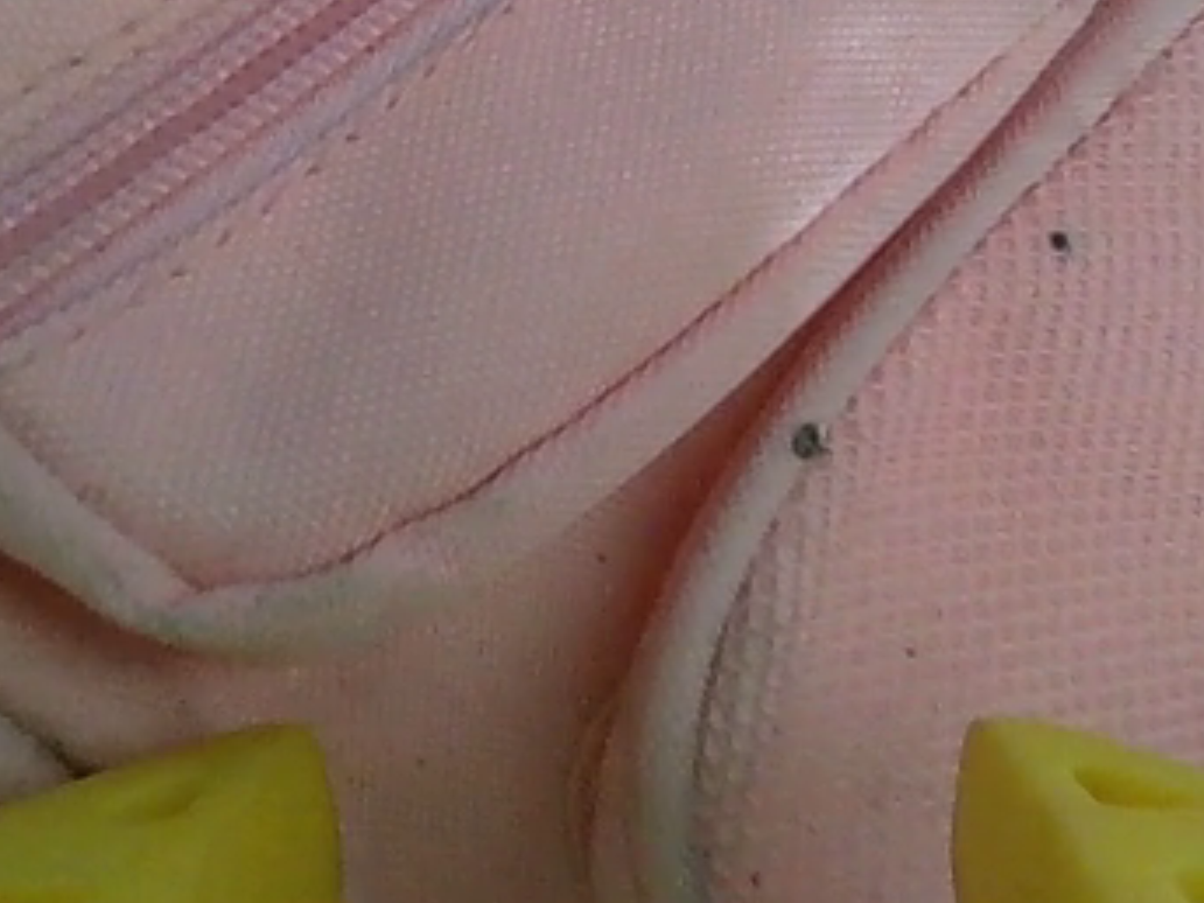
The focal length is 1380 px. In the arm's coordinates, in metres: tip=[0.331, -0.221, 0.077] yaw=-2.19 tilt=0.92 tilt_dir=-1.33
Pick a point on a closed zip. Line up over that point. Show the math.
Closed zip: at (239, 57)
Going straight down, the gripper lands at: (601, 779)
Error right in the picture ≈ -0.029 m
Error up in the picture ≈ 0.046 m
Picture right, in the arm's axes = (cos(yaw), sin(yaw)) = (cos(-2.19), sin(-2.19)) = (-0.580, -0.814)
Picture up, in the arm's axes = (-sin(yaw), cos(yaw)) = (0.814, -0.580)
Move = error right · picture right + error up · picture up = -0.029 · (-0.580, -0.814) + 0.046 · (0.814, -0.580) = (0.054, -0.003) m
Target = tip + move = (0.331, -0.221) + (0.054, -0.003) = (0.385, -0.224) m
Distance to move = √(0.054² + (-0.003)²) = 0.054 m
Lined up before the move (within 0.02 m)? 0.054 ≥ 0.02, so no
